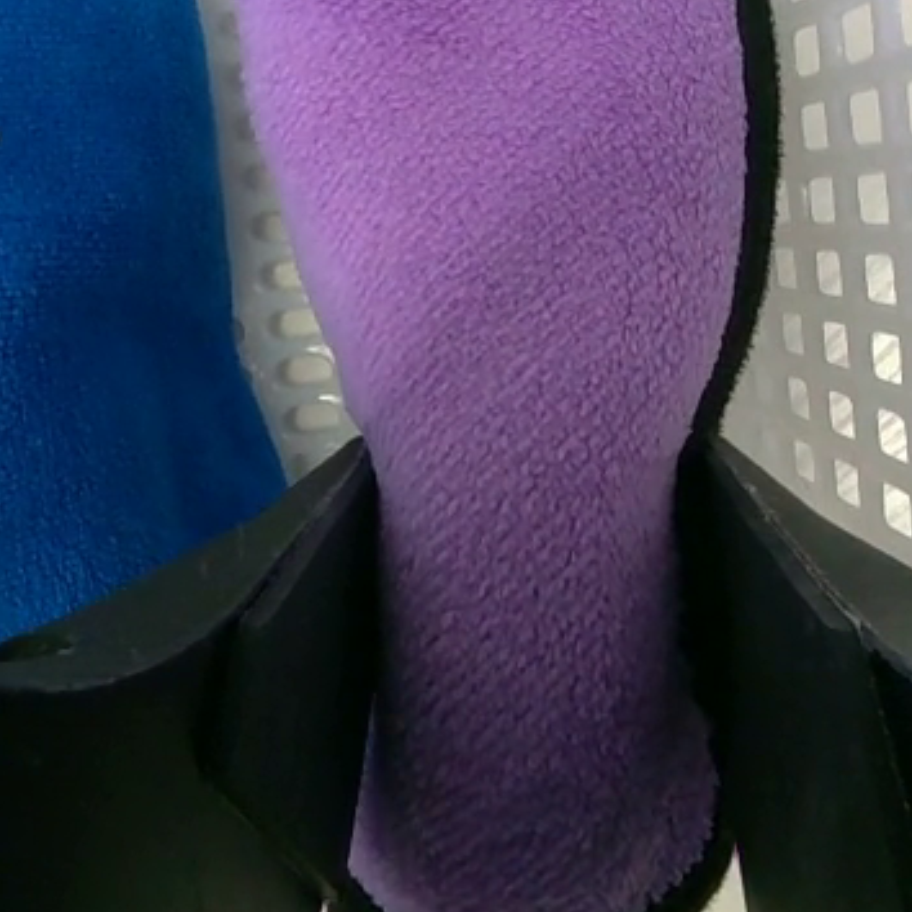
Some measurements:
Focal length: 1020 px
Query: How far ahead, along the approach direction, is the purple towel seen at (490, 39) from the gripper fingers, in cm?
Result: 1.1 centimetres
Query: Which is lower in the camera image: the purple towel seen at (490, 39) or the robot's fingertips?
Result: the robot's fingertips
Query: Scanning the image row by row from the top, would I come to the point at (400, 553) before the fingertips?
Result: no
